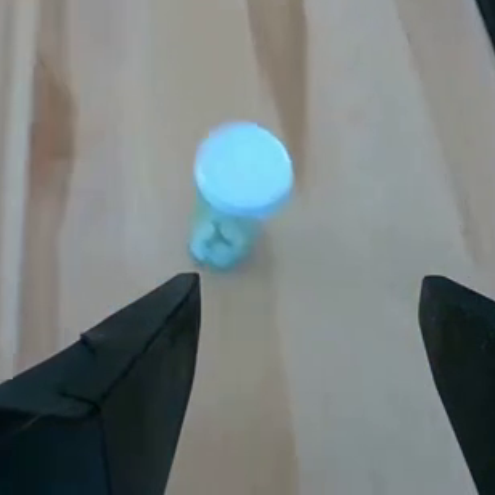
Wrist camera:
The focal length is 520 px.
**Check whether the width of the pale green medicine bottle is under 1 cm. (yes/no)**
No

